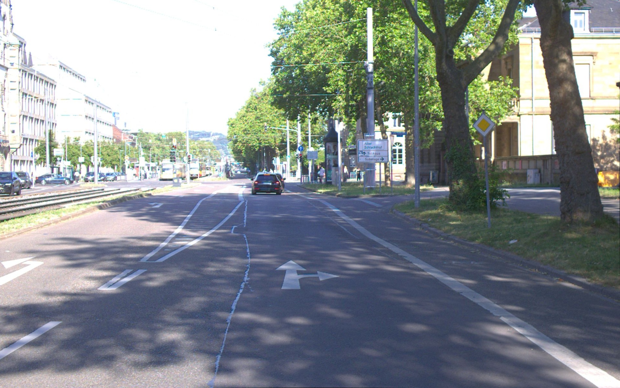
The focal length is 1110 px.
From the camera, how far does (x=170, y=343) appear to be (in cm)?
992

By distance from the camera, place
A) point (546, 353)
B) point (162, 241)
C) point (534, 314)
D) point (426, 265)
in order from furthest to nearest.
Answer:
1. point (162, 241)
2. point (426, 265)
3. point (534, 314)
4. point (546, 353)

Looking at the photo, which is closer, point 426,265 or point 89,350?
point 89,350

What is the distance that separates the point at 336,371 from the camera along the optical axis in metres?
8.77

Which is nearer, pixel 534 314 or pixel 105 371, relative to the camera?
pixel 105 371

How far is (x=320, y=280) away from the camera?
16.0 meters

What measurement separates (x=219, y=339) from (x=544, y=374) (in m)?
3.12

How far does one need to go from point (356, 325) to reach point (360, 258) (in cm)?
930

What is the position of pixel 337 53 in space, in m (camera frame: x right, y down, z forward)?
(1.78, -8.24, 67.20)

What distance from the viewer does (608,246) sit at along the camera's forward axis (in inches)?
781

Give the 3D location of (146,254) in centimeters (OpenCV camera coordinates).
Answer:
(-291, 115, 1994)

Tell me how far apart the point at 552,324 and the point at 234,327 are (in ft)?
11.1

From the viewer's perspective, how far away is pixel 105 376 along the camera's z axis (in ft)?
27.1

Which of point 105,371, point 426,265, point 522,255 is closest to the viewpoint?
point 105,371

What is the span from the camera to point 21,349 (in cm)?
950

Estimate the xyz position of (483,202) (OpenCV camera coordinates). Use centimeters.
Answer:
(535, 39, 3372)

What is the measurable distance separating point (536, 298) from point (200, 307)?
179 inches

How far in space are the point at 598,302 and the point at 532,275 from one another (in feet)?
12.1

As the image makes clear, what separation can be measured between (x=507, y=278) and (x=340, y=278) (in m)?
2.77

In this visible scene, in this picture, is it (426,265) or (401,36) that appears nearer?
(426,265)

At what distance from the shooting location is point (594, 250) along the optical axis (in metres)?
19.5

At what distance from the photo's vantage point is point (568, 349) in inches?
395

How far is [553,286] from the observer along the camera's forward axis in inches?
632
